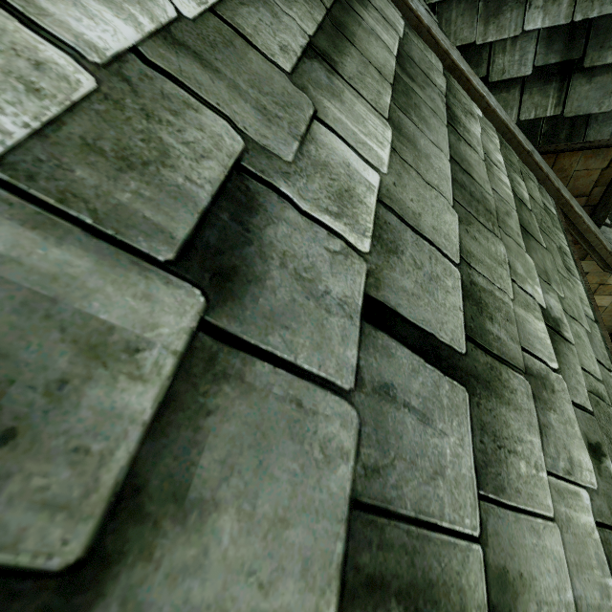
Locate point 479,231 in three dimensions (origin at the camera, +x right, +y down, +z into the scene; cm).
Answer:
(155, -66, 273)

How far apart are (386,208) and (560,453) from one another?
6.62 ft

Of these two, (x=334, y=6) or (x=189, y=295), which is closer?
(x=189, y=295)

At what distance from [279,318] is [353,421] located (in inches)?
18.9

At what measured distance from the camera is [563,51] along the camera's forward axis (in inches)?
202

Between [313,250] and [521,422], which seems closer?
[313,250]

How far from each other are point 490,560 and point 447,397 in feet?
2.25

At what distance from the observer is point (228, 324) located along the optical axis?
40.1 inches

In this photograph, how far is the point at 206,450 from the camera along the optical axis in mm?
845

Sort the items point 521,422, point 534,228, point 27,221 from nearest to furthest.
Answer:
point 27,221, point 521,422, point 534,228

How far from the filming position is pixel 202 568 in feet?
2.45

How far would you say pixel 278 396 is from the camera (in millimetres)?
1025

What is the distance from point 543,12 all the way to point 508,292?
568 cm

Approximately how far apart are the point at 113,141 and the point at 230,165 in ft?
1.41

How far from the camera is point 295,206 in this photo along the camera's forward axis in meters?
1.43

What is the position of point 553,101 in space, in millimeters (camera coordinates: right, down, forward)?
(4405, -3638, 5453)

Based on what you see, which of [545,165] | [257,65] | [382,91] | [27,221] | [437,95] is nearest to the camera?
[27,221]

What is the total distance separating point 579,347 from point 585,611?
7.96ft

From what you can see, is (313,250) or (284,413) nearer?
(284,413)

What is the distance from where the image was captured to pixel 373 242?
1.69 m

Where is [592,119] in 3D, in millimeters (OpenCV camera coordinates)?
(5075, -3312, 5422)

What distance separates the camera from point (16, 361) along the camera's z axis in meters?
0.69

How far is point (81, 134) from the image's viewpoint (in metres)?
0.98
